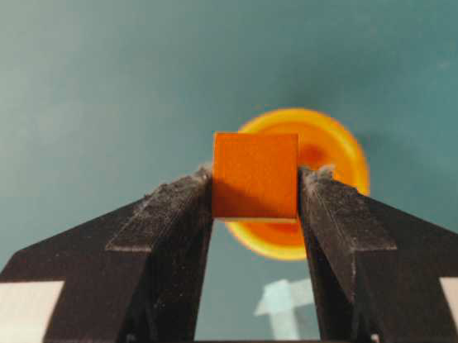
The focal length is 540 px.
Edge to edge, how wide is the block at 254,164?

2.5 cm

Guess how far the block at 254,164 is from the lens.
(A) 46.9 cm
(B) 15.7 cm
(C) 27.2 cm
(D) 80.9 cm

(B) 15.7 cm

